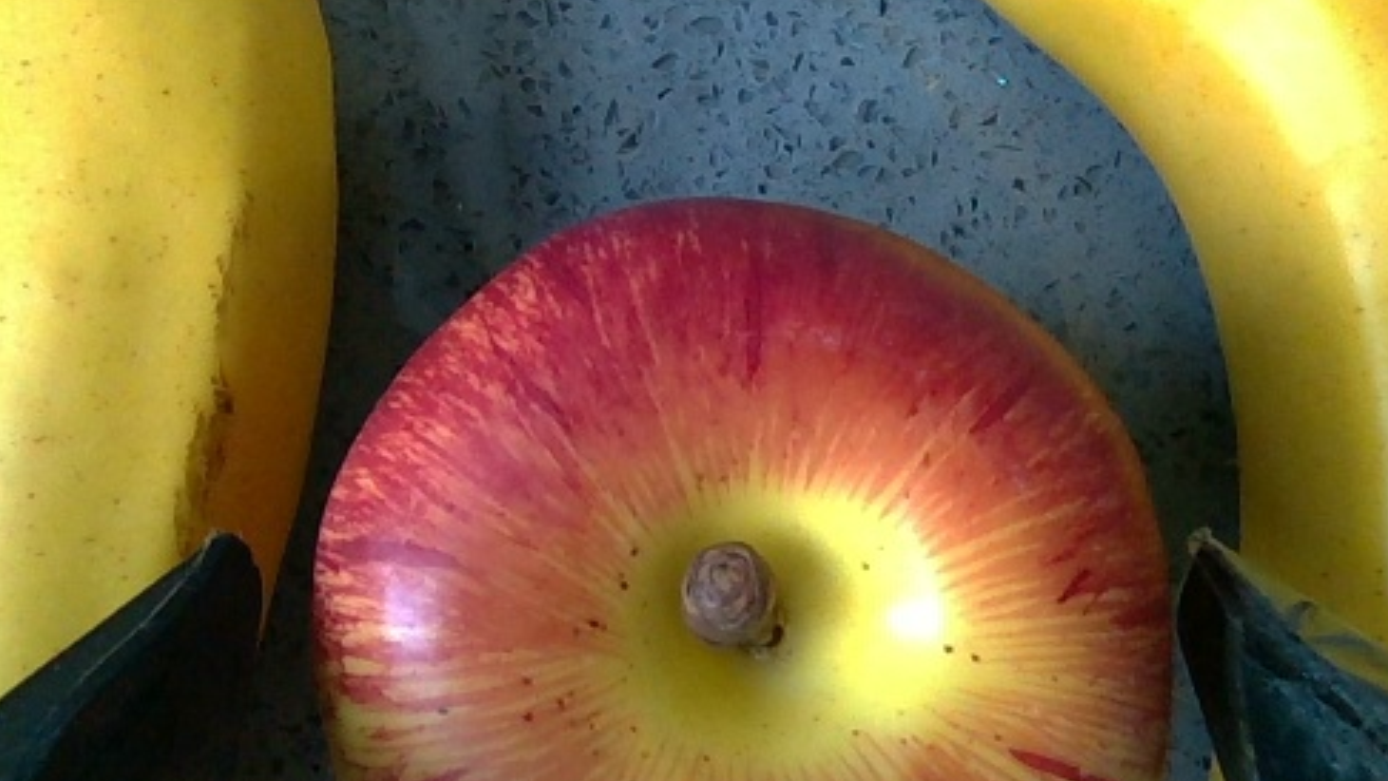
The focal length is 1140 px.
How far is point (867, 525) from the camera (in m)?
0.081
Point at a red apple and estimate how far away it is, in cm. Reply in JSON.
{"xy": [745, 597], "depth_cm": 8.0}
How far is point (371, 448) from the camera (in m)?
0.090
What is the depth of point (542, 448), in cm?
8.2
